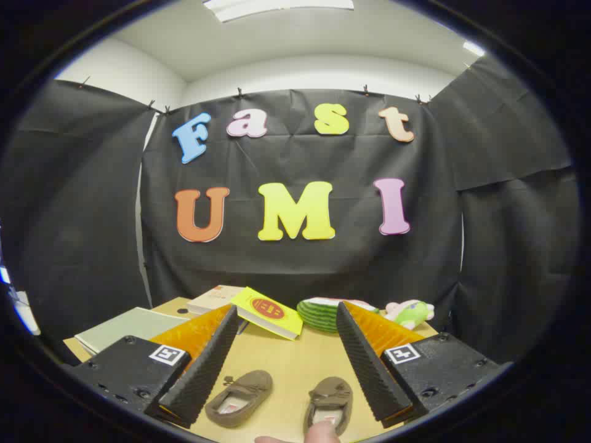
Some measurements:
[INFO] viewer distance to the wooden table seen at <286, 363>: 16.1 inches
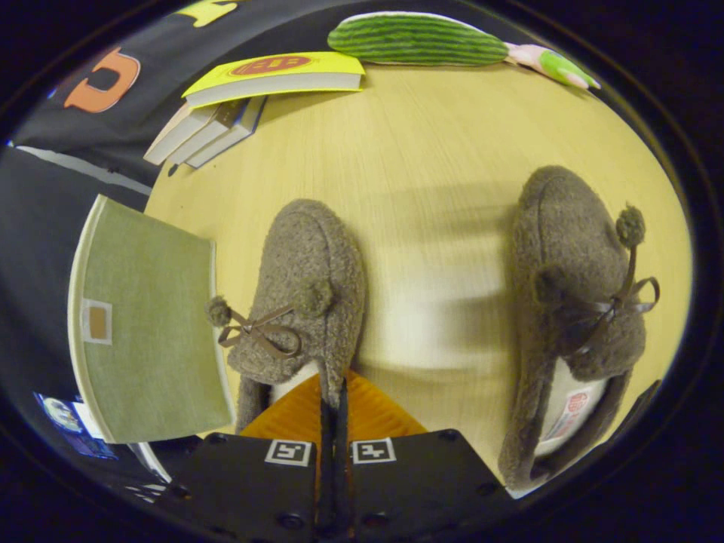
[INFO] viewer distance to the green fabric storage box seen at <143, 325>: 6.2 inches
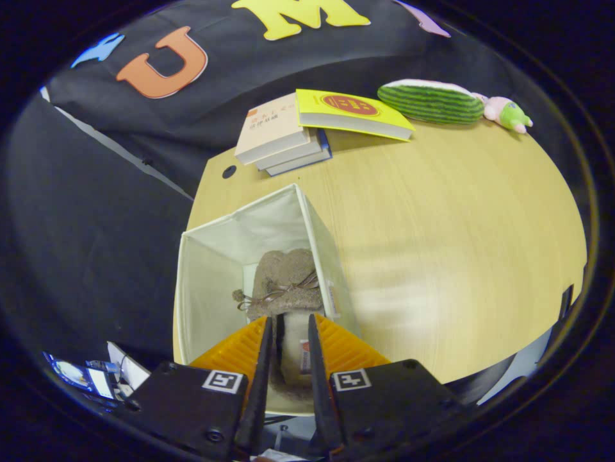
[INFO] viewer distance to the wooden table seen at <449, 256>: 11.3 inches
